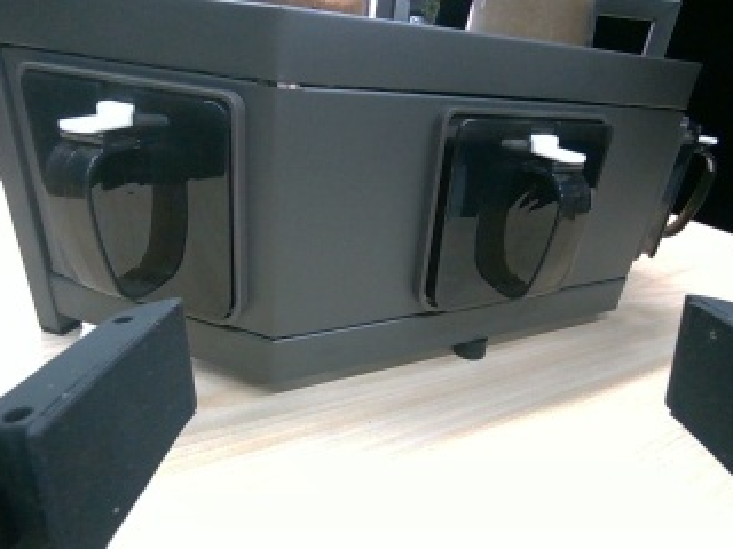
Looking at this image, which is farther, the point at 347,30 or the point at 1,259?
the point at 1,259

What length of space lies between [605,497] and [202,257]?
0.18m

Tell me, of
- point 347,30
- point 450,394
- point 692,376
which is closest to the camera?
point 692,376

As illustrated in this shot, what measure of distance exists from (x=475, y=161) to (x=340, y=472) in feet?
0.44

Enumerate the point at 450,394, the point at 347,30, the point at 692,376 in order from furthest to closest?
the point at 450,394 → the point at 347,30 → the point at 692,376

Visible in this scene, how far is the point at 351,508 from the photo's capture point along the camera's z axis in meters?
0.17

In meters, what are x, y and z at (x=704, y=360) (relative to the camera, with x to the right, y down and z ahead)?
(0.062, 0.016, 0.088)

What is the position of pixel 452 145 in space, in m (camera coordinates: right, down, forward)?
(0.035, -0.053, 0.201)

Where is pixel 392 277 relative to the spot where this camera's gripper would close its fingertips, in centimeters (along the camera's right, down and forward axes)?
(-0.3, -0.6, 10.8)

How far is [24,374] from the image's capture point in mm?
216

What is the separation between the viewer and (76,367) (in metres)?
0.07

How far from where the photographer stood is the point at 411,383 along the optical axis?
0.24 meters

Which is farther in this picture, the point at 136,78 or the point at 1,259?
the point at 1,259

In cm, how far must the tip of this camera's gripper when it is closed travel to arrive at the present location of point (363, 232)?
9.6

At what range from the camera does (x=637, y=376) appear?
0.26 meters

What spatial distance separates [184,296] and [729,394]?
18.9cm

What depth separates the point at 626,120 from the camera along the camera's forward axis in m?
0.24

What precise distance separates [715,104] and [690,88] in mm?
868

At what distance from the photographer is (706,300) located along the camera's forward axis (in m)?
0.09

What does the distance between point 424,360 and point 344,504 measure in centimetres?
10.1

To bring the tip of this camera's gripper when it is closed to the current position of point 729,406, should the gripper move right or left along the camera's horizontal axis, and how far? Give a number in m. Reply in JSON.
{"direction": "right", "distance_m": 0.048}

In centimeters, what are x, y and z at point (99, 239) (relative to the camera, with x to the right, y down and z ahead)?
(-9.3, -1.2, 17.8)

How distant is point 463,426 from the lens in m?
0.21

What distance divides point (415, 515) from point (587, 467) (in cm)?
7.7

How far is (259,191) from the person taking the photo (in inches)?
7.20

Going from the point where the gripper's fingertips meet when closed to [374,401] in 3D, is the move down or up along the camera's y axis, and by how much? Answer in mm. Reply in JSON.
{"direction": "down", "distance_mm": 49}
